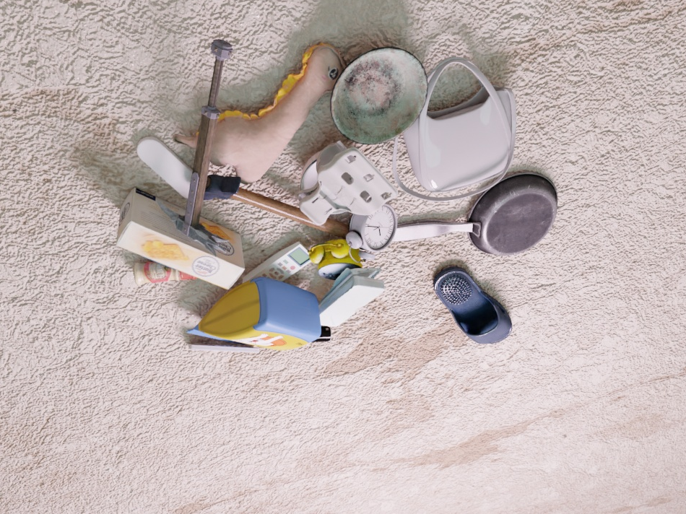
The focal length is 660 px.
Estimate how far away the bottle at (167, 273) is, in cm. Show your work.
Opposite edges: (135, 283), (193, 277)
Physical span ≈ 10.4 cm
Apparent span = √((193 − 135)² + (283 − 277)²) = 58 px
Distance = focal length × physical span / apparent span = 660 × 10.4 / 58 = 118.3 cm
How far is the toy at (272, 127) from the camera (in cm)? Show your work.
Opposite edges: (325, 44), (227, 166)
Physical span ≈ 24.1 cm
Apparent span = √((325 − 227)² + (166 − 44)²) = 156 px
Distance = focal length × physical span / apparent span = 660 × 24.1 / 156 = 102.0 cm
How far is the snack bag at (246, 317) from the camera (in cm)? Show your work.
Opposite edges: (207, 312), (322, 333)
Physical span ≈ 22.0 cm
Apparent span = √((322 − 207)² + (333 − 312)²) = 117 px
Distance = focal length × physical span / apparent span = 660 × 22.0 / 117 = 124.1 cm
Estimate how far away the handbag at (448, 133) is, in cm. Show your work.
Opposite edges: (453, 57), (453, 200)
Physical span ≈ 23.4 cm
Apparent span = 200 − 57 = 143 px
Distance = focal length × physical span / apparent span = 660 × 23.4 / 143 = 108.0 cm
